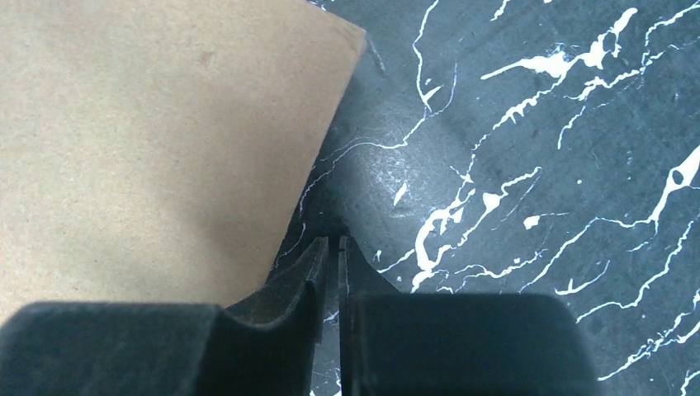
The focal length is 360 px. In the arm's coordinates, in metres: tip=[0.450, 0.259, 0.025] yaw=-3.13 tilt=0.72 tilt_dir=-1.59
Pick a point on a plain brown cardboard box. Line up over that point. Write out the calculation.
Plain brown cardboard box: pixel (171, 96)
Going straight down, the gripper lands at: (331, 241)
Error right in the image ≈ -0.059 m
Error up in the image ≈ 0.060 m
Image right, in the arm's axes = (cos(yaw), sin(yaw)) = (cos(-3.13), sin(-3.13)) = (-1.000, -0.012)
Image up, in the arm's axes = (-sin(yaw), cos(yaw)) = (0.012, -1.000)
Move = error right × image right + error up × image up = -0.059 × (-1.000, -0.012) + 0.060 × (0.012, -1.000) = (0.060, -0.059) m
Target = tip + move = (0.450, 0.259) + (0.060, -0.059) = (0.510, 0.200) m
Length of the move = √(0.060² + (-0.059)²) = 0.084 m
Lined up before moving (within 0.02 m)? 0.084 ≥ 0.02, so no
